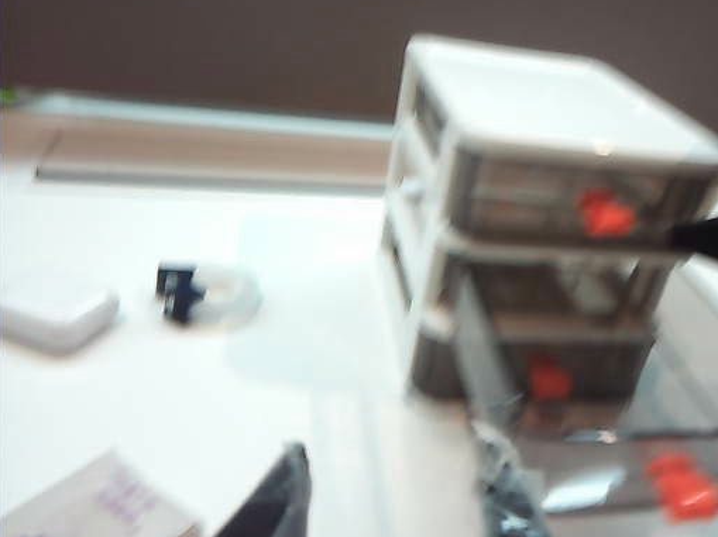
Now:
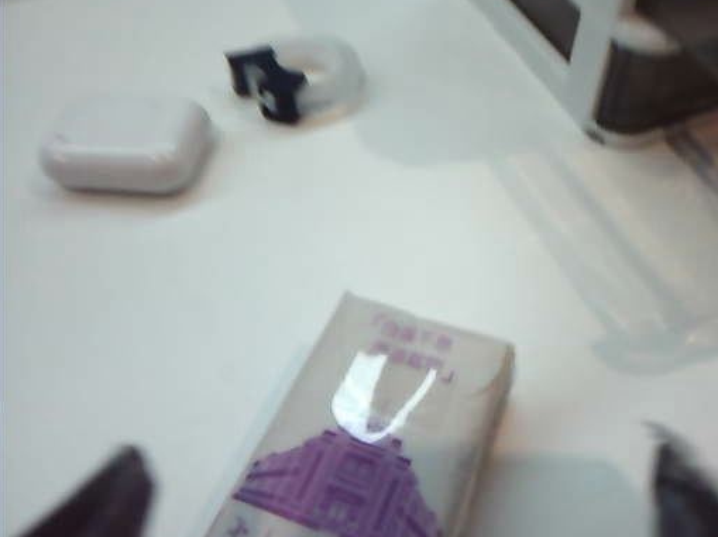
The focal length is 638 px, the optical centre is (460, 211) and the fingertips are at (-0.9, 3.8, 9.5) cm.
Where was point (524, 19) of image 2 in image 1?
[400, 296]
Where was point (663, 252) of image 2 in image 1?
[408, 503]
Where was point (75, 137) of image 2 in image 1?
[12, 293]
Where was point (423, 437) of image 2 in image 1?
out of view
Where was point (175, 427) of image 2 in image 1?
out of view
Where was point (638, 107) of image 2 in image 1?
[444, 381]
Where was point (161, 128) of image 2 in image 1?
[75, 303]
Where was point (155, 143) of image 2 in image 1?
[65, 312]
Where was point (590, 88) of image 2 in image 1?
[410, 356]
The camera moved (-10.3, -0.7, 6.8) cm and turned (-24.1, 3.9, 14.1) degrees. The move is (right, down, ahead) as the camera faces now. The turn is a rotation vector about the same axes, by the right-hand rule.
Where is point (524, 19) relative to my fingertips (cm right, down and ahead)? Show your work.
In image 1: (400, 296)
Lens distortion: small
Without the rotation = (400, 296) rotated by (24.1, -3.9, -14.1) degrees = (343, 43)
Disparity in x = 343 - 524 = -181 px
Pixels from centre = 343 - 460 = -117 px
Depth = (focal length * move right - pixels from centre * move ahead) / disparity = (638 * (-10.3) - (-117) * 6.8) / (-181) = (-6571.4 - (-795.6)) / (-181) = -5775.8 / (-181) = 31.9 cm
Right of the camera = (x - centre x) * depth / focal length = (524 - 460) * 31.9 / 638 = 3.2 cm
Down from the camera = (y - centre y) * depth / focal length = (19 - 211) * 31.9 / 638 = -9.6 cm
Offset = (right, down, depth) - fingertips = (3.2, -9.6, 31.9) - (-0.9, 3.8, 9.5) = (4.1, -13.4, 22.4) cm
Between the fingers? no
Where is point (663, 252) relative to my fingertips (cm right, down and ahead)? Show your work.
In image 1: (408, 503)
Lens distortion: small
Without the rotation = (408, 503) rotated by (24.1, -3.9, -14.1) degrees = (406, 228)
Disparity in x = 406 - 663 = -257 px
Pixels from centre = 406 - 460 = -54 px
Depth = (focal length * move right - pixels from centre * move ahead) / disparity = (638 * (-10.3) - (-54) * 6.8) / (-257) = (-6571.4 - (-367.2)) / (-257) = -6204.2 / (-257) = 24.1 cm
Right of the camera = (x - centre x) * depth / focal length = (663 - 460) * 24.1 / 638 = 7.7 cm
Down from the camera = (y - centre y) * depth / focal length = (252 - 211) * 24.1 / 638 = 1.5 cm
Offset = (right, down, depth) - fingertips = (7.7, 1.5, 24.1) - (-0.9, 3.8, 9.5) = (8.6, -2.3, 14.6) cm
Between the fingers? no
